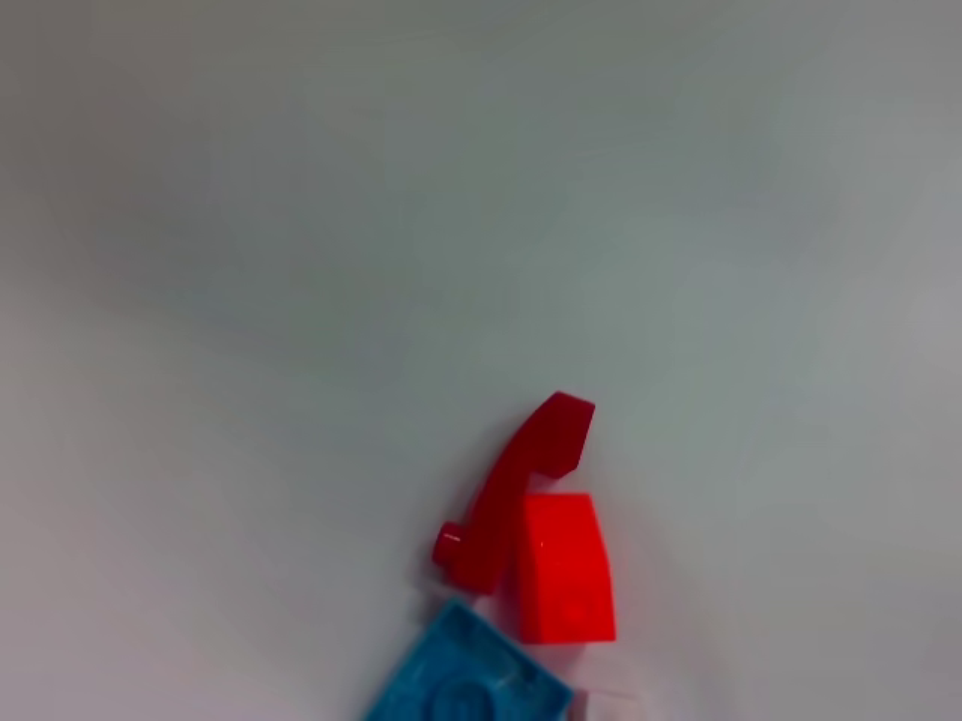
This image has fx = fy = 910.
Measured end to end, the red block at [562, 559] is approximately 1.2 in.
